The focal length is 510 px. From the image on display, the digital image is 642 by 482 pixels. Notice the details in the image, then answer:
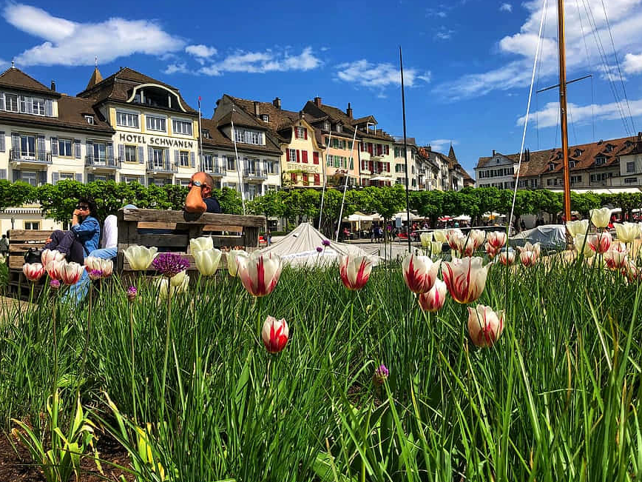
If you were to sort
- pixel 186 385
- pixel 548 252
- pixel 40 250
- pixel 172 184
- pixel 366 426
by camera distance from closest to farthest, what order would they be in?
pixel 366 426
pixel 186 385
pixel 548 252
pixel 40 250
pixel 172 184

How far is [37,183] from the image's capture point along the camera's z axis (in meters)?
39.0

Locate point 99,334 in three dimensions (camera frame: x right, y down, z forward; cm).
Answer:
(-93, 39, 213)

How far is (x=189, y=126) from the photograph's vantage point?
47.4 meters

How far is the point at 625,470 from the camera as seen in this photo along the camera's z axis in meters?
0.74

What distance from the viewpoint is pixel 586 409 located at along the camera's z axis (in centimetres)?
99

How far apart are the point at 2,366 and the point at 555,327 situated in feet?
7.08

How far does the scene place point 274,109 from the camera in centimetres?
6083

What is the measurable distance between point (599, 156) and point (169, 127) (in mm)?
62310

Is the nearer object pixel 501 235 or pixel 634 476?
pixel 634 476

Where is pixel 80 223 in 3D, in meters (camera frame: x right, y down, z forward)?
(-2.64, -0.20, 5.58)

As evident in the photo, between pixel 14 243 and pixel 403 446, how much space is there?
912cm

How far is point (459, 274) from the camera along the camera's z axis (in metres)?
1.21

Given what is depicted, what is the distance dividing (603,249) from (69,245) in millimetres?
4700

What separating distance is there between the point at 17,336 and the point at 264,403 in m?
1.60

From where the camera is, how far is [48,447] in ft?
5.54

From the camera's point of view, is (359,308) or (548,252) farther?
(548,252)

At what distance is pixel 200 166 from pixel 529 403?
48736 millimetres

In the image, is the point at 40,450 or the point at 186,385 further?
the point at 186,385

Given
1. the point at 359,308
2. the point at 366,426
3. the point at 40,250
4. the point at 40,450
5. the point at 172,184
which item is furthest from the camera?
the point at 172,184

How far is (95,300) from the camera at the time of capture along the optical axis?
10.4 feet

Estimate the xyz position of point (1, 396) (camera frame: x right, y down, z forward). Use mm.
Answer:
(-1192, 580, 1906)

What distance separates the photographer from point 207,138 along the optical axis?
1921 inches
